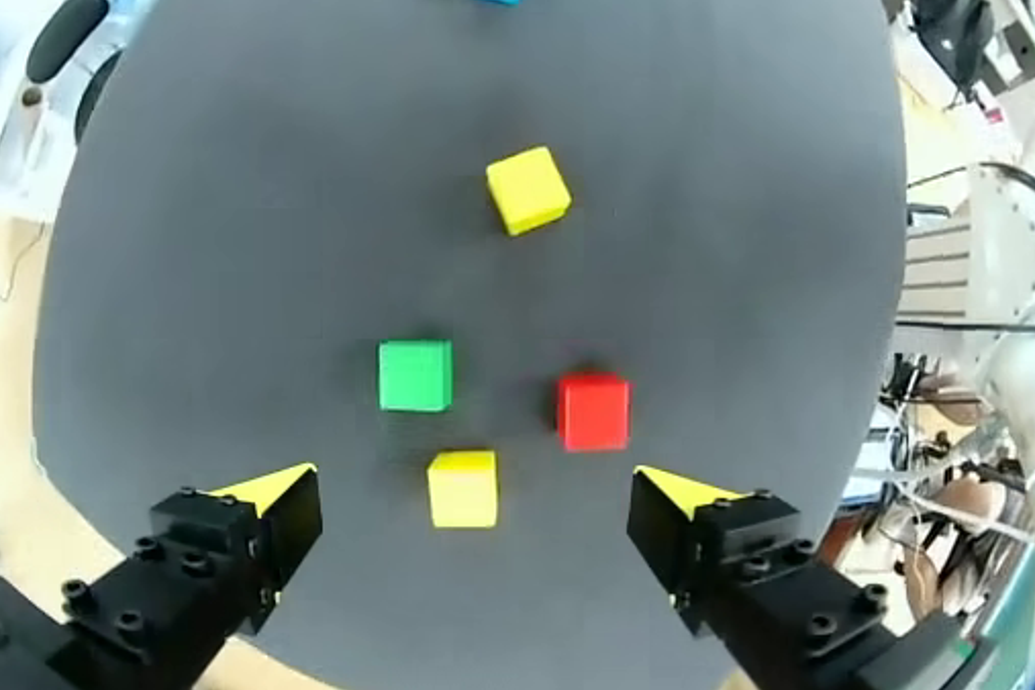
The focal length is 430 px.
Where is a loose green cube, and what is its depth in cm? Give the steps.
Location: (417, 372)
Edges: (378, 376), (452, 376)
Span in the image = 452 - 378 = 74 px
Actual span ≈ 3.4 cm
Distance = focal length * actual span / span in the image = 430 * 3.4 / 74 = 19.8 cm
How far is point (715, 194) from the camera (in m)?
0.208
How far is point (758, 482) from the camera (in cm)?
20.5
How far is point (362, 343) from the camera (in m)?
0.223
